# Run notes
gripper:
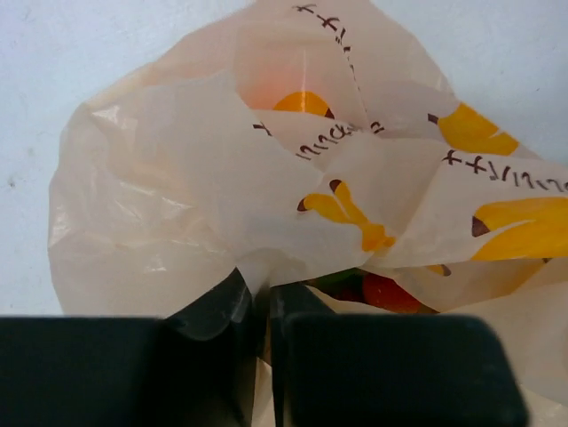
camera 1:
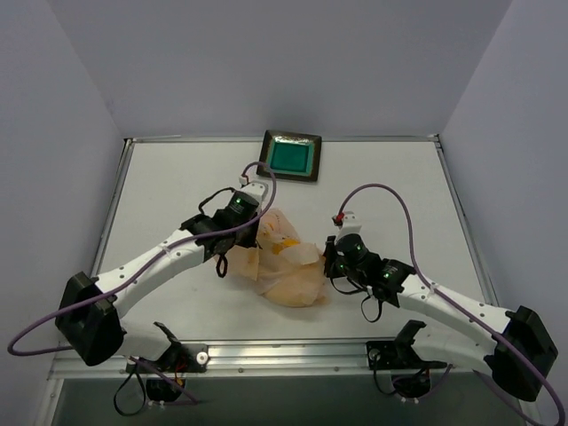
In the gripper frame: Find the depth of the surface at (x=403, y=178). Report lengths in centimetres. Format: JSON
{"answer_cm": 15.0}
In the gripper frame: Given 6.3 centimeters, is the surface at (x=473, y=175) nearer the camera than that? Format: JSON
{"answer": false}
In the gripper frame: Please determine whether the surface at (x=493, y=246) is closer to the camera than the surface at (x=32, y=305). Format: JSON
{"answer": true}
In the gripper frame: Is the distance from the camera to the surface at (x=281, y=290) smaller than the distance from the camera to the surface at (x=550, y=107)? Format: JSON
{"answer": true}
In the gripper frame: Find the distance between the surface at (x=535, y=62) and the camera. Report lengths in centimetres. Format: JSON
{"answer_cm": 23.5}
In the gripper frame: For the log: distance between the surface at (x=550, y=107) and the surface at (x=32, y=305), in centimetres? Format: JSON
{"answer_cm": 41.6}
